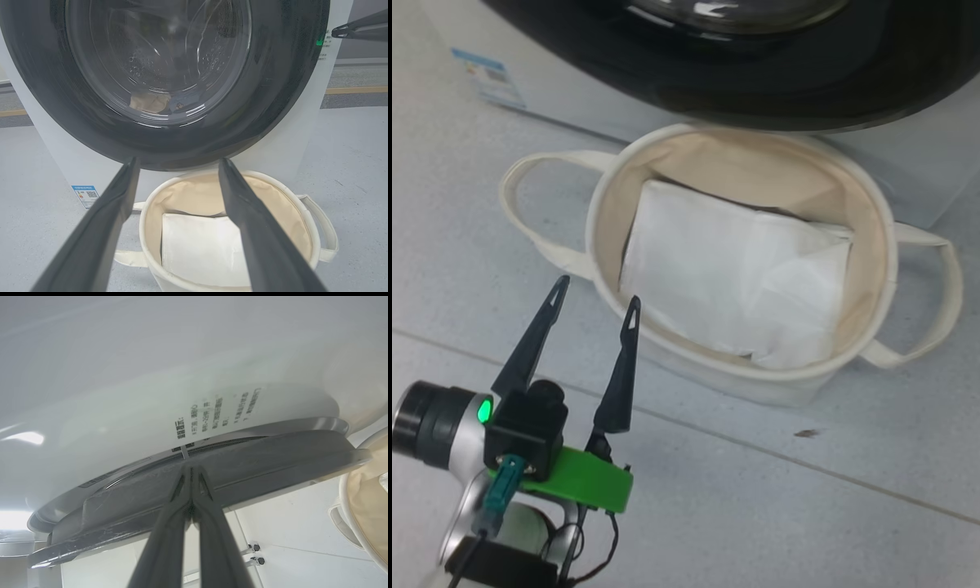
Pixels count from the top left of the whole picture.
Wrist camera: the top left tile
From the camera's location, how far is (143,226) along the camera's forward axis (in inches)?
14.51

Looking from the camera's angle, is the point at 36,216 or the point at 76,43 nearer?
the point at 76,43

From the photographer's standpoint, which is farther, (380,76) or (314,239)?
(380,76)

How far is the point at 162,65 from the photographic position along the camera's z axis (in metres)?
0.412

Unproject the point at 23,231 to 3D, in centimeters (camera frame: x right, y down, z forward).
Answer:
(-56.3, 28.3, 61.8)

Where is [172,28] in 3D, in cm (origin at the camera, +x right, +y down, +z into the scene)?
(-4.2, -22.2, 36.6)

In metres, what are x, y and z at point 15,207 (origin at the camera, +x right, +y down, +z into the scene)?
(-0.669, 0.232, 0.697)

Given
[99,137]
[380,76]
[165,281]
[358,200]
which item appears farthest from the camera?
[380,76]

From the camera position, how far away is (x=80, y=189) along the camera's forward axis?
0.555 metres

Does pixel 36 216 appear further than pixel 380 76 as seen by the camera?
No

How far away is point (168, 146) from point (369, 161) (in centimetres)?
81.3

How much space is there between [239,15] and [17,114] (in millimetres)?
1453

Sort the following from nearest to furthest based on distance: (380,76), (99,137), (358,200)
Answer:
(99,137), (358,200), (380,76)

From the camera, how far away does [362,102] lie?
3.526ft

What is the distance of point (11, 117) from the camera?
1168 millimetres

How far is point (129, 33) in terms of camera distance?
37.4 cm

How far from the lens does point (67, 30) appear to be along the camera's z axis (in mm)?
316

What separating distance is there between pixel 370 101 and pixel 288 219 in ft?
3.575

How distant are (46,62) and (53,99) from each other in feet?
0.207

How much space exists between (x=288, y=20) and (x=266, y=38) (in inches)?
1.39

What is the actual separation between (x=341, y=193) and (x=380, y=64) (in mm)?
1016

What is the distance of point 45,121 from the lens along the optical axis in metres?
0.413

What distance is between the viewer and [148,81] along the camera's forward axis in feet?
1.405
